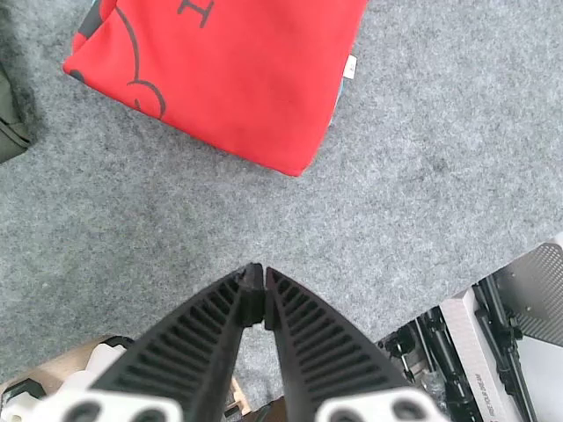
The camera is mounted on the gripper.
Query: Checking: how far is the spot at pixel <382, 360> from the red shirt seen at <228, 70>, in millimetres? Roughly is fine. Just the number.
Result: 186
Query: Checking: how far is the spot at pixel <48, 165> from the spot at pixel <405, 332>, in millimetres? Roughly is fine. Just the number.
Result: 953
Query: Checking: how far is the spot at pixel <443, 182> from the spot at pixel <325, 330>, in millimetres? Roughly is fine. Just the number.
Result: 244
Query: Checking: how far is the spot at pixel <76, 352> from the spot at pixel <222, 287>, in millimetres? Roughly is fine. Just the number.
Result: 169
